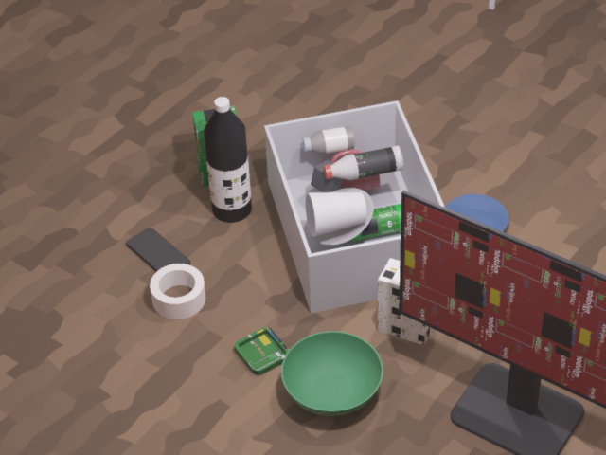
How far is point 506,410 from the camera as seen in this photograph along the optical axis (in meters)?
2.820

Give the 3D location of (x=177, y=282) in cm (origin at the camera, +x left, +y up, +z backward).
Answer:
(26.3, -11.4, -307.7)

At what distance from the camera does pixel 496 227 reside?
3159 millimetres

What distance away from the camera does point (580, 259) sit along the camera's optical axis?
3.100m

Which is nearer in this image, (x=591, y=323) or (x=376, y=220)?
(x=591, y=323)

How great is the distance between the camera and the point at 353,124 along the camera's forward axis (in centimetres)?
322.0

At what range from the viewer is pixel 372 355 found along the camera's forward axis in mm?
2876

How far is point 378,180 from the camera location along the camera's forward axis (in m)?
3.220

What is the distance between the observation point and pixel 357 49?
3605 mm

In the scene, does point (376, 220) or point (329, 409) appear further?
point (376, 220)

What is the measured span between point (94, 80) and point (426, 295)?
120.2 cm

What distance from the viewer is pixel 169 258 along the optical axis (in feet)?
10.264

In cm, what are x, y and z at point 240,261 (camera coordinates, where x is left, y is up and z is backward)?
(13.4, -7.2, -312.7)

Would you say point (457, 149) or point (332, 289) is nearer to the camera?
point (332, 289)

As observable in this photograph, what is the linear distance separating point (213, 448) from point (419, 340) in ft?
1.555

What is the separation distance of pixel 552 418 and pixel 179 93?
1252 mm

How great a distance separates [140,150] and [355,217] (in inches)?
24.21
